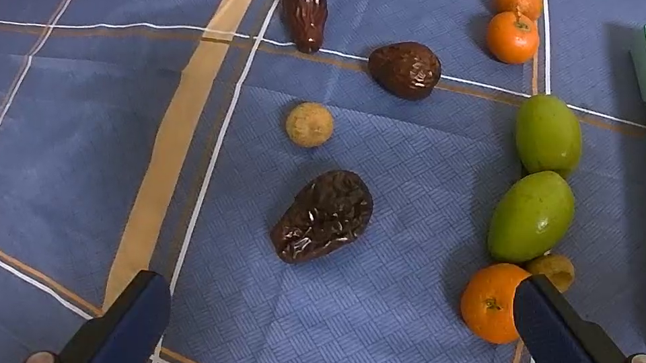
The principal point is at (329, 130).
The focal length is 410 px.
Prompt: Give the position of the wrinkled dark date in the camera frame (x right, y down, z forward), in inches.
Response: [-0.3, 1.2, 7.8]

